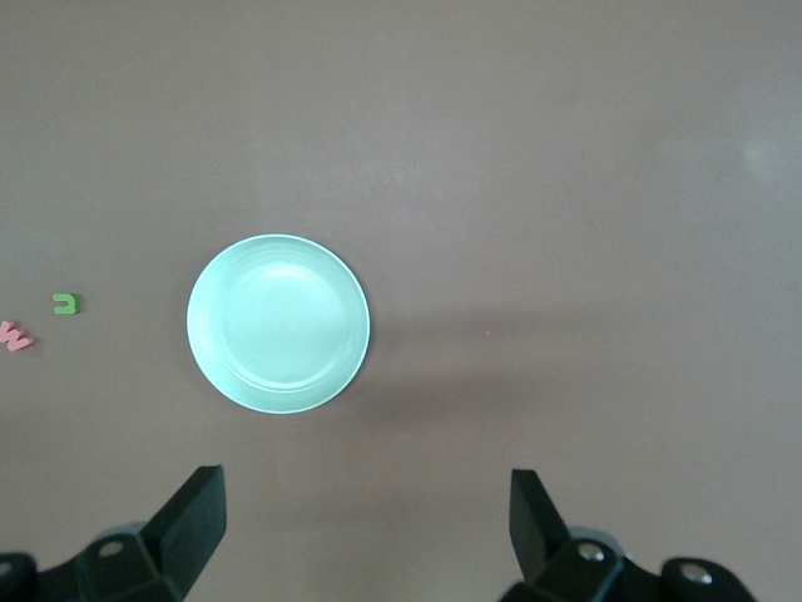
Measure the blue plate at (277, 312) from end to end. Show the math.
Actual size ~ 19.7 cm
Edges: (187, 324), (369, 324)
Size in the image = 369 - 187 = 182 px
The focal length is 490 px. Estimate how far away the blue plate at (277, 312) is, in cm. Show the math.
Depth = focal length * actual size / size in the image = 490 * 19.7 / 182 = 53.0 cm
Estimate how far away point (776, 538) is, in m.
0.575
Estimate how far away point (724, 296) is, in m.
0.545
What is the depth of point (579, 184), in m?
0.531
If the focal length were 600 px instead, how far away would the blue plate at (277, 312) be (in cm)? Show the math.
Depth = focal length * actual size / size in the image = 600 * 19.7 / 182 = 64.9 cm
